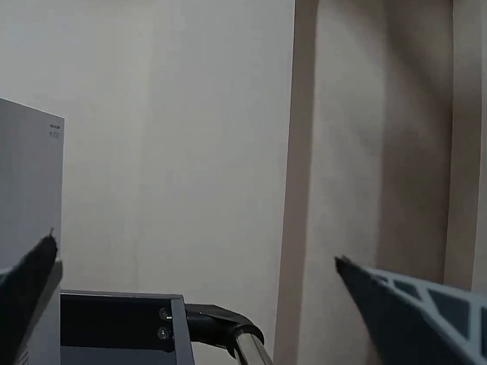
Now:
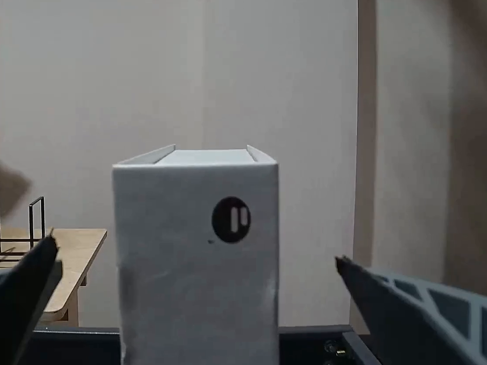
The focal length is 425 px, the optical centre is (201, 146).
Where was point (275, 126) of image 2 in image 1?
[209, 144]
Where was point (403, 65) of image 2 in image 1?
[338, 94]
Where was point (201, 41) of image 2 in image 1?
[147, 60]
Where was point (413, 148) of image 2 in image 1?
[345, 172]
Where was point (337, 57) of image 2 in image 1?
[271, 82]
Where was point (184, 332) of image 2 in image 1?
out of view
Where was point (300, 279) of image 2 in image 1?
[228, 293]
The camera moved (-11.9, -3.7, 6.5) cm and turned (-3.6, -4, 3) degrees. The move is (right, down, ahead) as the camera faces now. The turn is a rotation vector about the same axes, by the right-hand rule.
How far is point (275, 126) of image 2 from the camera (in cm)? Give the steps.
In image 1: (209, 144)
Lens distortion: small
With the camera's turn undone = (209, 144) rotated by (3.6, 4, -3) degrees = (238, 116)
Parallax in x = 238 − 275 = -37 px
Pixels from centre = 238 − 201 = 37 px
Depth = (focal length × move right − pixels from centre × move ahead) / parallax = (425 × (-11.9) − 37 × 6.5) / (-37) = (-5057.5 − 240.5) / (-37) = -5298 / (-37) = 143.2 cm
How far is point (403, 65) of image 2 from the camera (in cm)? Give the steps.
In image 1: (338, 94)
Lens distortion: too large to triangulate
Depth by eye ≈ 163.5 cm
